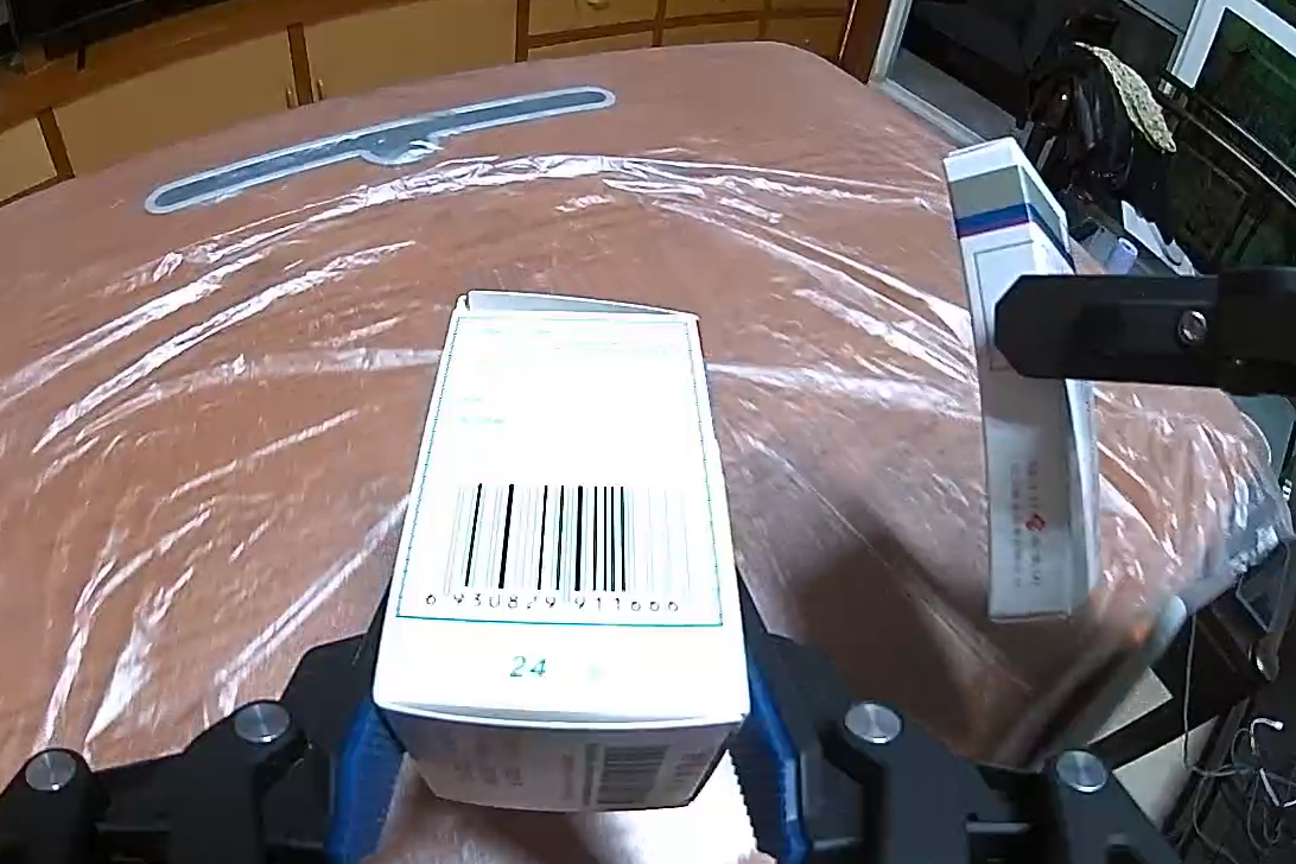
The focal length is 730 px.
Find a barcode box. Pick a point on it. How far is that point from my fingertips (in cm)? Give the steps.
Where the fingertips would meet: at (561, 606), depth ~ 13.1 cm
Barcode box: at (559, 647), depth ~ 9.3 cm
Ahead = object depth - fingertip depth = 9.3 - 13.1 = -3.8 cm
Right of the fingertips ~ 0.0 cm
Down from the fingertips ~ -0.4 cm
Distance = sqrt(ahead**2 + right**2 + down**2) = sqrt((-3.8)**2 + 0.0**2 + (-0.4)**2) = 3.8 cm
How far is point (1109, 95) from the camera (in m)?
1.270
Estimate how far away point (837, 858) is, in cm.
6.4
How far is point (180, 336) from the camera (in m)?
0.266
